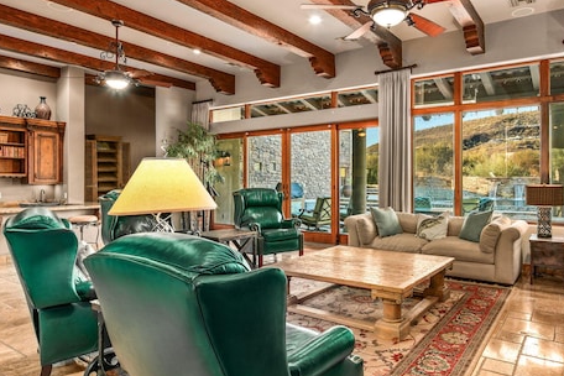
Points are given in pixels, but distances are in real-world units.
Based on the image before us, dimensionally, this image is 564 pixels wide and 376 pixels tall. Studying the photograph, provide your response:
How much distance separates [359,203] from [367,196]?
204 mm

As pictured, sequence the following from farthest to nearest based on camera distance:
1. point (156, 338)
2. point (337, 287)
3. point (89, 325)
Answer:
point (337, 287), point (89, 325), point (156, 338)

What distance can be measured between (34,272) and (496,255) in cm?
405

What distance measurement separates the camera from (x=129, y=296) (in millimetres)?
1257

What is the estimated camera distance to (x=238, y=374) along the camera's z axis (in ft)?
3.79

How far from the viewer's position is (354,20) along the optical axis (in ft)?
15.4

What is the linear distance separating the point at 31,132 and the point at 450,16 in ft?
22.5

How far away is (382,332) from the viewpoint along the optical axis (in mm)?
2947

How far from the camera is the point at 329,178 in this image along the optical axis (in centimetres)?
712

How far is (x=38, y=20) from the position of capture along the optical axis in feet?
17.8

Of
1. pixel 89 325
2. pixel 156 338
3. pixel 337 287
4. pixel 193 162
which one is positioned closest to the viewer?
pixel 156 338

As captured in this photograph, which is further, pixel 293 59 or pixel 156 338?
pixel 293 59

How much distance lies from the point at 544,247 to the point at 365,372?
9.61 ft

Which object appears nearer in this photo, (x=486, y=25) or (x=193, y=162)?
(x=486, y=25)

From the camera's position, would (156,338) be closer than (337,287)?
Yes

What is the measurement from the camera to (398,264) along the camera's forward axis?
3562mm

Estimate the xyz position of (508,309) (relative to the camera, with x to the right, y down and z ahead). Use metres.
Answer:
(2.01, 1.08, 3.44)

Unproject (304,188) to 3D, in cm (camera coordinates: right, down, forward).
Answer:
(45, 1, 757)

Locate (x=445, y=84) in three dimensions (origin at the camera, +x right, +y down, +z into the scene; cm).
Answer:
(239, -150, 571)

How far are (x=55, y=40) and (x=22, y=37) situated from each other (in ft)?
1.34

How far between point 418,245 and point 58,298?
3603 millimetres

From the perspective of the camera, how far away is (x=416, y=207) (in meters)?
6.03

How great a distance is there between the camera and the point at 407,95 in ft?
19.0
